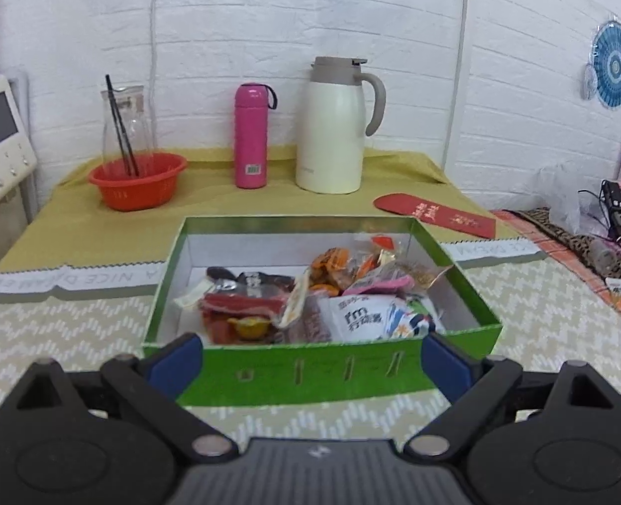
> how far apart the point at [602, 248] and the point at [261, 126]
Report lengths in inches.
33.5
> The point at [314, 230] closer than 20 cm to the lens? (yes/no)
No
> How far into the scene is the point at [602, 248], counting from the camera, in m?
0.714
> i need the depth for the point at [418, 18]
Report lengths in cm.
66.6
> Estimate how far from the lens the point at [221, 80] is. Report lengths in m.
0.658
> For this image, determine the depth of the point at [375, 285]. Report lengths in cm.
33.7
